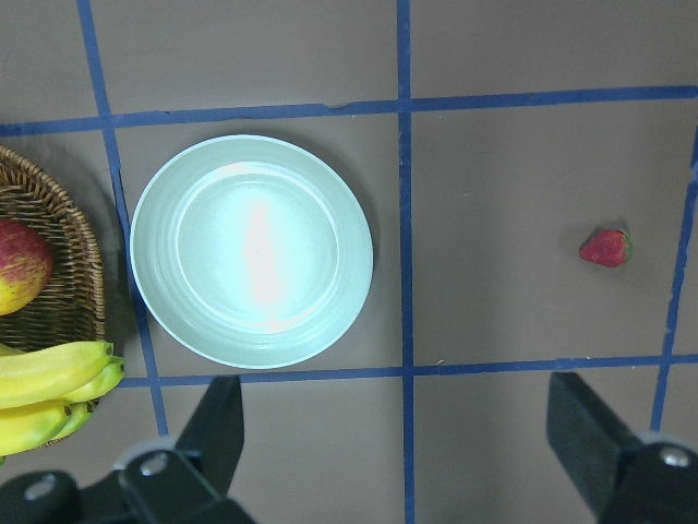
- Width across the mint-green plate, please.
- My estimate is 0.194 m.
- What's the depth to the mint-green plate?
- Looks like 0.429 m.
